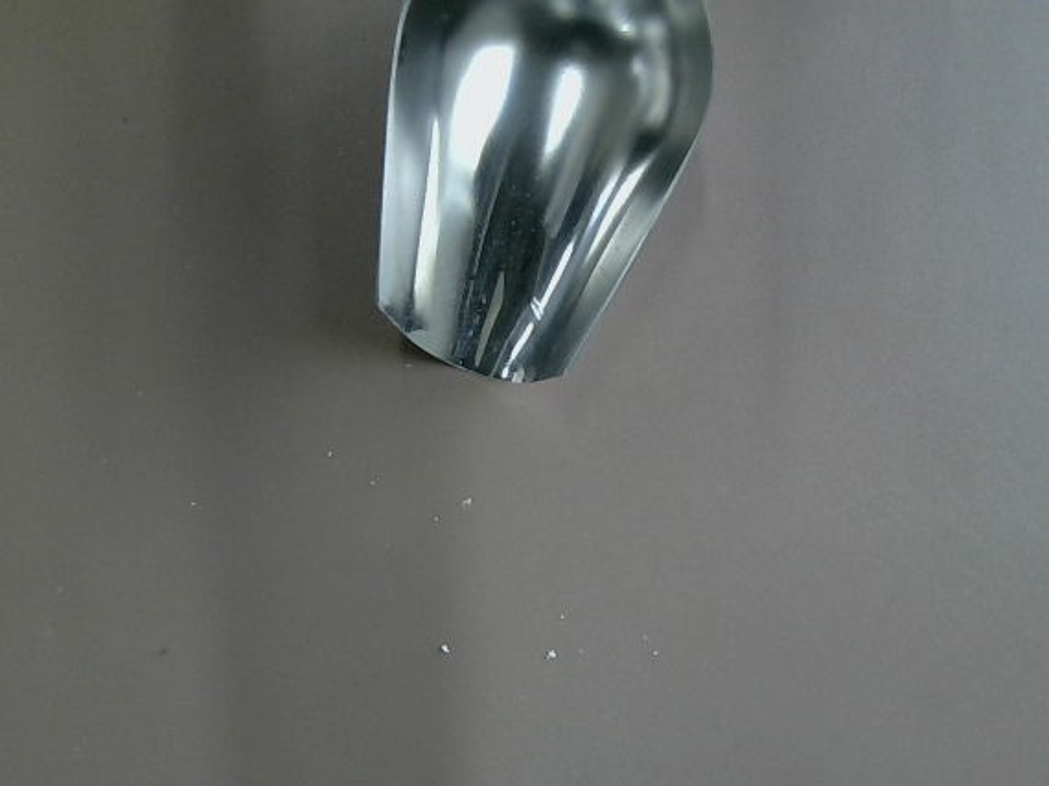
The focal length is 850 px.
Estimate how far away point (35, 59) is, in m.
0.300
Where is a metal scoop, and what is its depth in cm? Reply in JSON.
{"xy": [543, 124], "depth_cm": 27.6}
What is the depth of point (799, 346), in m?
0.302
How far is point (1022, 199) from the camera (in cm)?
29.5
